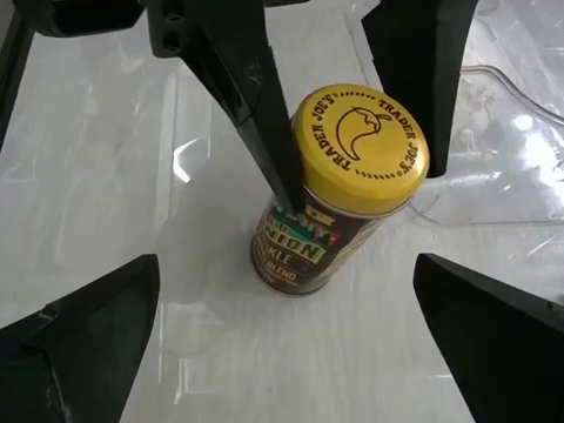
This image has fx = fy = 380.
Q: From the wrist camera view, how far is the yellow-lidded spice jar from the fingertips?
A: 5.0 centimetres.
